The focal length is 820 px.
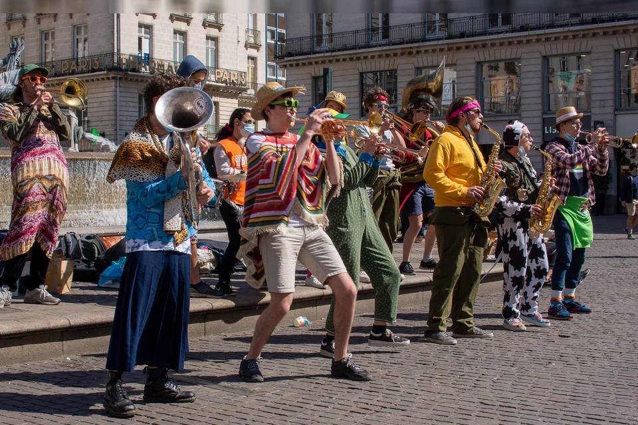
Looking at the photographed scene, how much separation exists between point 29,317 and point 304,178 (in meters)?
2.24

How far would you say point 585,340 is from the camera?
6.80 metres

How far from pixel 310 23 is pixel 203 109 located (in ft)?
140

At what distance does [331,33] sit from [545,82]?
511 inches

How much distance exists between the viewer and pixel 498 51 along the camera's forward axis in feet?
129

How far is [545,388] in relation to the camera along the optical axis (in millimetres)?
5113

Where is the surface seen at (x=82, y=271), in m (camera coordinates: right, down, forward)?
(-2.44, 0.60, 8.46)

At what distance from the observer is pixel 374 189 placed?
8477mm

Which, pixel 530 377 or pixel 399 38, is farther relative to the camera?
pixel 399 38

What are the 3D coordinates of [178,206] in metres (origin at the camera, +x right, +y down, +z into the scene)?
(-0.78, -0.03, 4.56)

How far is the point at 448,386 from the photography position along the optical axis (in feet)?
16.9

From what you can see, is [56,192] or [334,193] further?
[56,192]

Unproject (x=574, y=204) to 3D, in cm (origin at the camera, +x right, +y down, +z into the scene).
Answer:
(251, -8, 808)

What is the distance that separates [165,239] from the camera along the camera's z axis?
4531mm

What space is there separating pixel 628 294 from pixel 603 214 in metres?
25.1

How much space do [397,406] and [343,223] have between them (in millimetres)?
1834

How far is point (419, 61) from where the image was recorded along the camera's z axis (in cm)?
4206

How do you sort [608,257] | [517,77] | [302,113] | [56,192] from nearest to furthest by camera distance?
[56,192]
[608,257]
[517,77]
[302,113]

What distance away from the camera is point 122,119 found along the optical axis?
51938 millimetres

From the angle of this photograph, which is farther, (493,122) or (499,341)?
(493,122)

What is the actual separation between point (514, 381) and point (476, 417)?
3.23 ft

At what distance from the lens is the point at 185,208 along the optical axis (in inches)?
181

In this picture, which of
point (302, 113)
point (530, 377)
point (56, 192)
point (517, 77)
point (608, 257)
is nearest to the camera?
point (530, 377)
